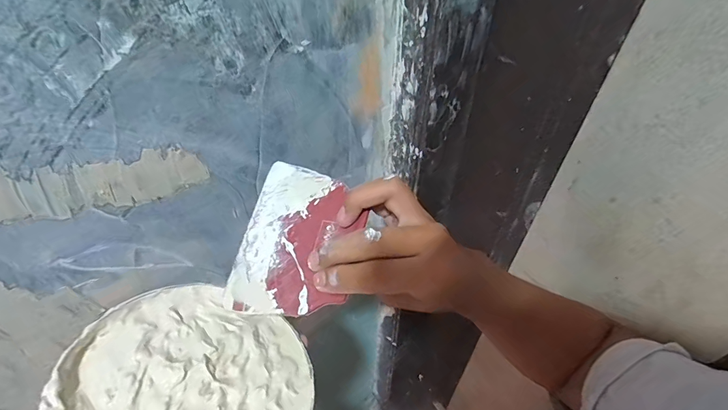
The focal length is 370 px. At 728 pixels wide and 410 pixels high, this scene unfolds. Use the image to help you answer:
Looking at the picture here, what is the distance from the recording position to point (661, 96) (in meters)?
0.299

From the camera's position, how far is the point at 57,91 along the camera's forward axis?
0.916 ft

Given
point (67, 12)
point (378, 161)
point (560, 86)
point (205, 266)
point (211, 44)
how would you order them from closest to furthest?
point (67, 12)
point (211, 44)
point (560, 86)
point (205, 266)
point (378, 161)

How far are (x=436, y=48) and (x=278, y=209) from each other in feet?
0.749

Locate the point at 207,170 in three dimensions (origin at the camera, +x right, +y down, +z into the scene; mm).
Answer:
(-160, -35, 385)

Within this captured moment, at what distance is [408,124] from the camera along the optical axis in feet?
1.484

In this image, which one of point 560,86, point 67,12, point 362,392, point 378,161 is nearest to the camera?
point 67,12

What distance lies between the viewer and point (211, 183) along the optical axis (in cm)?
39.6

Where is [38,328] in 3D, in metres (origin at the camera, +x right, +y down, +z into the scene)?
(-0.335, 0.126, 0.385)

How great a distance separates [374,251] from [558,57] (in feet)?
0.890

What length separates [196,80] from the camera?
1.072 ft

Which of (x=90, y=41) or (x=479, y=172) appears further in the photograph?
(x=479, y=172)

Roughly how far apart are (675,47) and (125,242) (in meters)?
0.511

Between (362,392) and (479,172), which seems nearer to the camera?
(479,172)

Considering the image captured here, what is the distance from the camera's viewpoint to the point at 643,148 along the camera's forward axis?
0.324m

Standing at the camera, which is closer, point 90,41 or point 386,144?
point 90,41

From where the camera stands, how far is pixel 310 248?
27.9 cm

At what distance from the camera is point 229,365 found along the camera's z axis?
258mm

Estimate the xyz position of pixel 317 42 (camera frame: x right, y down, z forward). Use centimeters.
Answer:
(-4.5, -15.8, 36.3)

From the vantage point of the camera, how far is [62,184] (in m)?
0.319

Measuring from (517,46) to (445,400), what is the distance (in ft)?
2.860

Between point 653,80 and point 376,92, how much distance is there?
26.1 cm

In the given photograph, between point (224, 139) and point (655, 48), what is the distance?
37.9 centimetres
